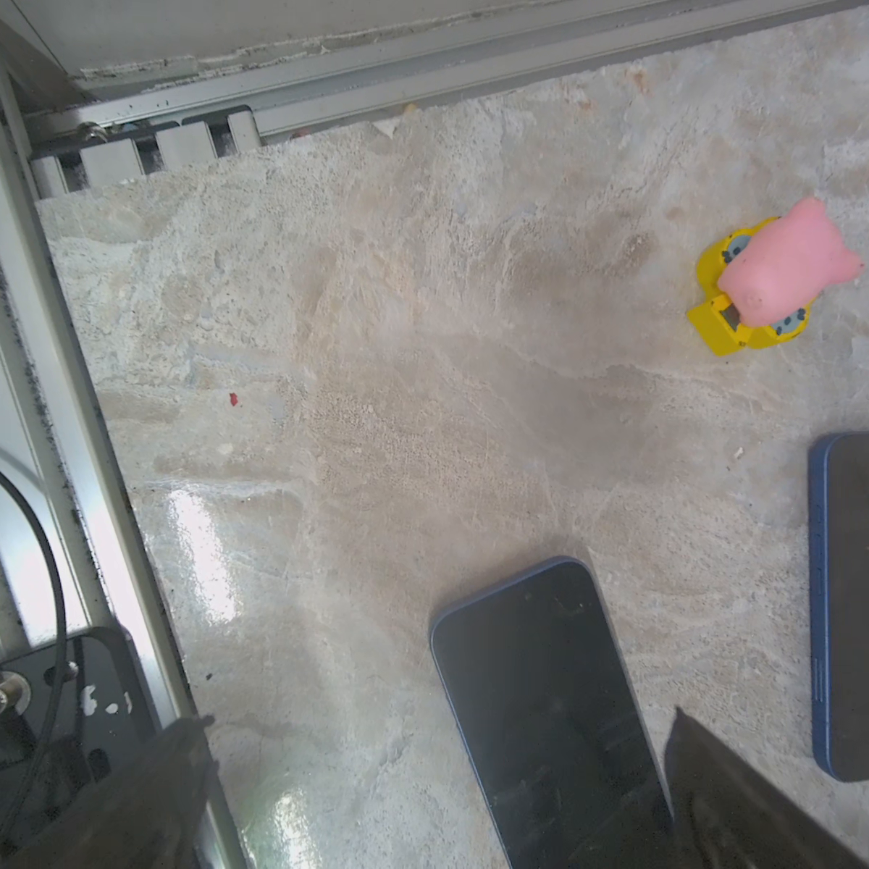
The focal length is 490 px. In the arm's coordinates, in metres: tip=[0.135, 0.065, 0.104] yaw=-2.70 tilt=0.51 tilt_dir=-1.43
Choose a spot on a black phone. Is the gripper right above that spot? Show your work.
Black phone: pixel (523, 647)
Where the gripper would land: (403, 590)
Gap right in the picture: about 0.045 m
Gap up in the picture: about -0.019 m
Picture right, in the arm's axes = (cos(yaw), sin(yaw)) = (cos(-2.70), sin(-2.70)) = (-0.904, -0.427)
Picture up, in the arm's axes = (-sin(yaw), cos(yaw)) = (0.427, -0.904)
Move = gap right * picture right + gap up * picture up = 0.045 * (-0.904, -0.427) + (-0.019) * (0.427, -0.904) = (-0.049, -0.002) m
Target = tip + move = (0.135, 0.065) + (-0.049, -0.002) = (0.086, 0.063) m
Length of the move = sqrt((-0.049)^2 + (-0.002)^2) = 0.049 m
Lined up (within 0.02 m)? 0.049 >= 0.02, so no
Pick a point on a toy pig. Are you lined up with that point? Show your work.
Toy pig: pixel (799, 258)
Where the gripper would land: (403, 590)
Gap right in the picture: about 0.140 m
Gap up in the picture: about 0.116 m
Picture right, in the arm's axes = (cos(yaw), sin(yaw)) = (cos(-2.70), sin(-2.70)) = (-0.904, -0.427)
Picture up, in the arm's axes = (-sin(yaw), cos(yaw)) = (0.427, -0.904)
Move = gap right * picture right + gap up * picture up = 0.140 * (-0.904, -0.427) + 0.116 * (0.427, -0.904) = (-0.077, -0.165) m
Target = tip + move = (0.135, 0.065) + (-0.077, -0.165) = (0.058, -0.100) m
Length of the move = sqrt((-0.077)^2 + (-0.165)^2) = 0.182 m
Lined up (within 0.02 m)? 0.182 >= 0.02, so no
